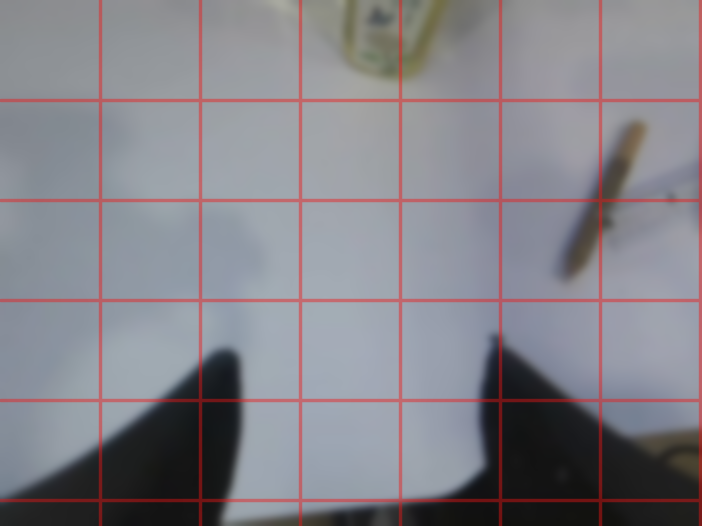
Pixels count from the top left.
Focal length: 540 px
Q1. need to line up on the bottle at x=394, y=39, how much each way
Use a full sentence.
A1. Along its own axes, the gripper should go toward the bottle at x=394, y=39 by 23mm to the right and 72mm up.

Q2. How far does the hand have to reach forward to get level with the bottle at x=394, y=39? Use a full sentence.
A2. For the fingertips to be even with the bottle at x=394, y=39, the arm must advance 264mm.

